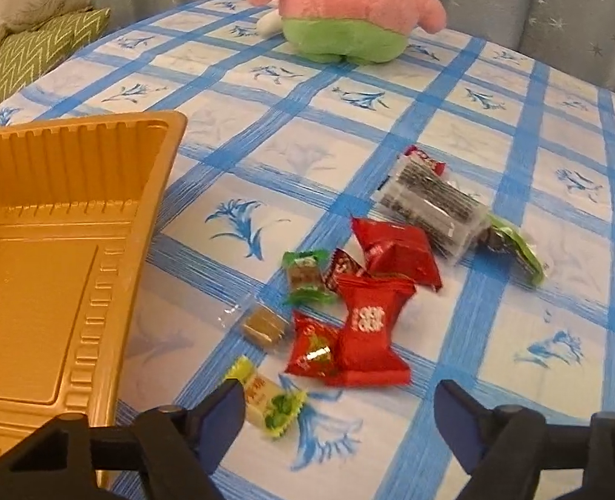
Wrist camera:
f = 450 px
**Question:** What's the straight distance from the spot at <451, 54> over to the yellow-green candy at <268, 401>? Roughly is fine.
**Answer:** 59 cm

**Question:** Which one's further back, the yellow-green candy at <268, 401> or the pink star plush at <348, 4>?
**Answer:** the pink star plush

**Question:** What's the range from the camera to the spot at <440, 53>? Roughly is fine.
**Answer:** 60 cm

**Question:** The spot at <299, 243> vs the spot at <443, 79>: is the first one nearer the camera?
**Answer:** yes

